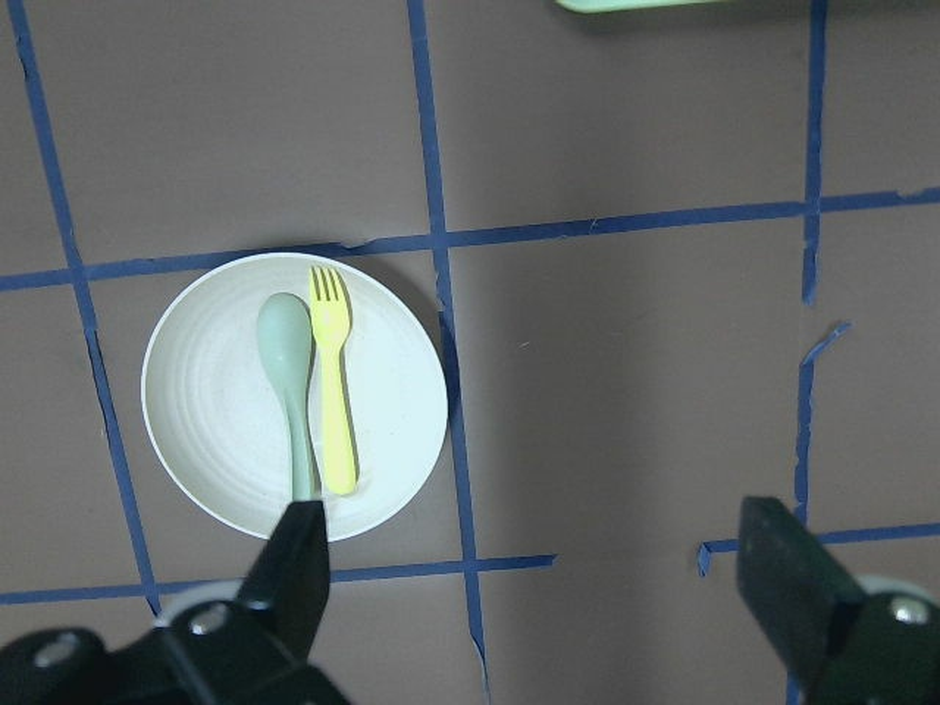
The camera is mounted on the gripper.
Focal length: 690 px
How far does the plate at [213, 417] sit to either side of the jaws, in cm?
Left: 20.4 cm
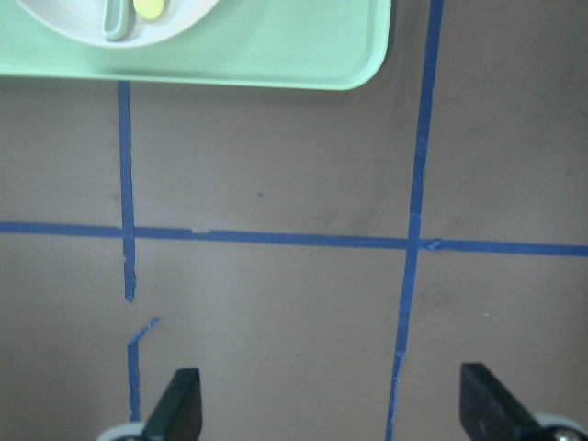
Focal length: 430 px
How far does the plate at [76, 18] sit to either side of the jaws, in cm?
Left: 17.3 cm
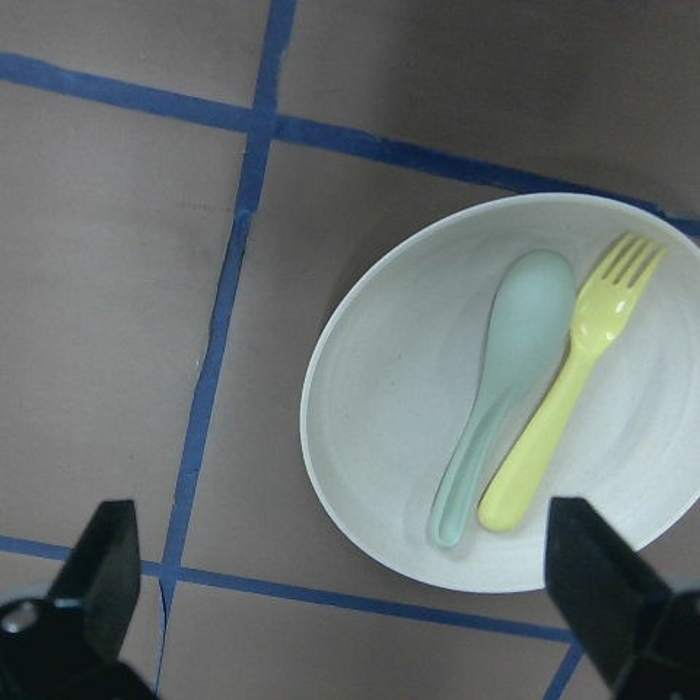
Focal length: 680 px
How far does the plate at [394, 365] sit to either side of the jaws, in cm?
Right: 3.3 cm
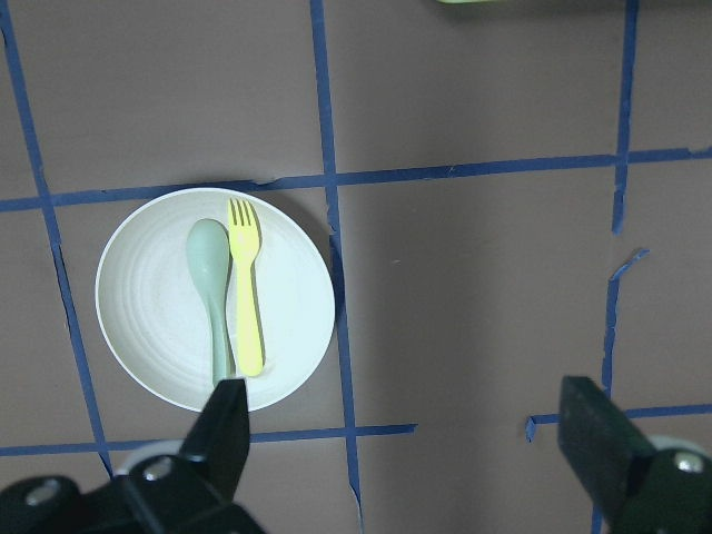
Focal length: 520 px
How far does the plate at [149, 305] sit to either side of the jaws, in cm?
Left: 20.8 cm
